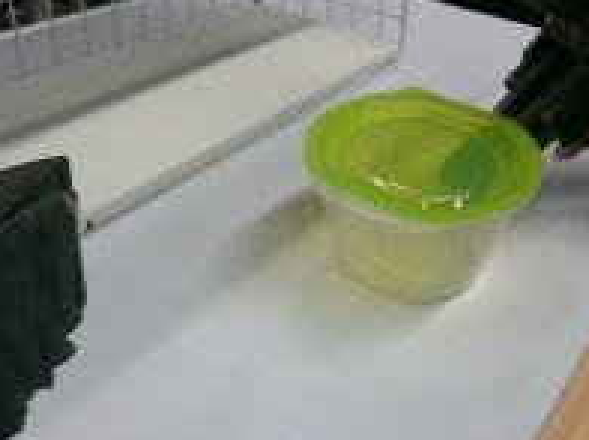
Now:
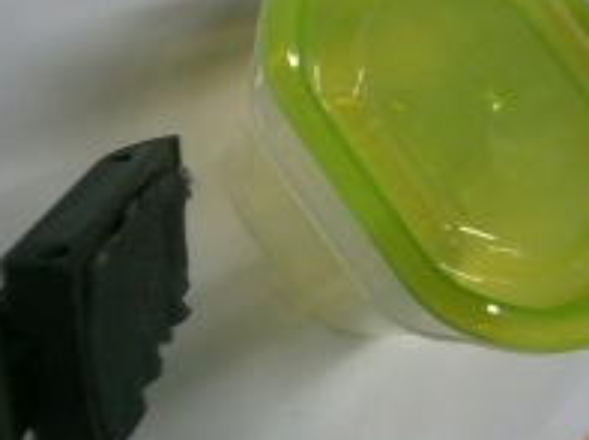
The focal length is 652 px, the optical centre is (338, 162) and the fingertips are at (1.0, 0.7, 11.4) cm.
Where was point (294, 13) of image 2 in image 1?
[318, 150]
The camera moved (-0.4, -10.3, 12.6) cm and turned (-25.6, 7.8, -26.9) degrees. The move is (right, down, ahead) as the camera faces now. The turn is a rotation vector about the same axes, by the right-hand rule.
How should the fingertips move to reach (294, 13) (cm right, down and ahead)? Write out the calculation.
Same point in image 1: (318, 150)
Lens distortion: small
Corrected for the turn = (318, 150) rotated by (25.6, -7.8, 26.9) degrees = (306, -188)
Disparity in y = -188 − 13 = -201 px
Pixels from centre = -188 − 162 = -350 px
Depth = (focal length × move down − pixels from centre × move ahead) ÷ disparity = (652 × (-10.3) − (-350) × 12.6) ÷ (-201) = (-6715.6 − (-4410)) ÷ (-201) = -2305.6 ÷ (-201) = 11.5 cm
Right of the camera = (x − centre x) × depth ÷ focal length = (294 − 338) × 11.5 ÷ 652 = -0.8 cm
Down from the camera = (y − centre y) × depth ÷ focal length = (13 − 162) × 11.5 ÷ 652 = -2.6 cm
Offset = (right, down, depth) − fingertips = (-0.8, -2.6, 11.5) − (1.0, 0.7, 11.4) = (-1.8, -3.3, 0.1) cm
Would closing now pinch that exact spot? no
